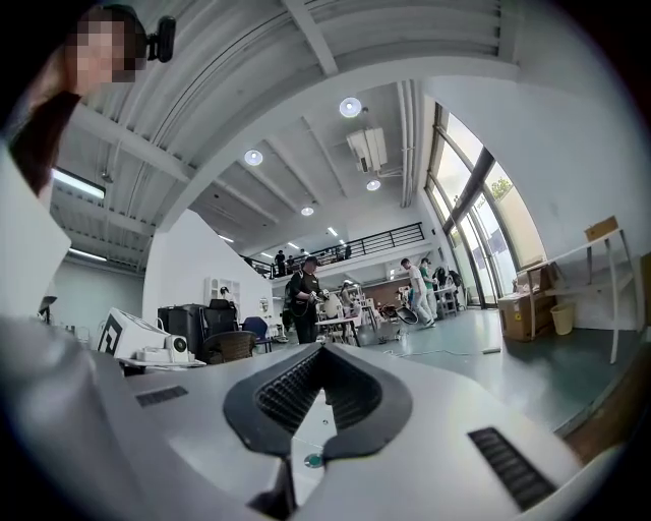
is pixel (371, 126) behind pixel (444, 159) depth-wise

yes

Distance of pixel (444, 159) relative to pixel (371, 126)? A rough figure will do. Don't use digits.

two hundred fifteen centimetres

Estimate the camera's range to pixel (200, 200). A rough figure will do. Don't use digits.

four hundred ninety-four centimetres

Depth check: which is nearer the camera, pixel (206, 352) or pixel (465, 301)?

pixel (206, 352)

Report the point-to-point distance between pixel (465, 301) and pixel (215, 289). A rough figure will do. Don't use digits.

six hundred seventy-two centimetres

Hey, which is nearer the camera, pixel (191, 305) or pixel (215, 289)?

pixel (191, 305)

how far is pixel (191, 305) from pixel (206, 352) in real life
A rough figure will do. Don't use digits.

one hundred thirty-five centimetres

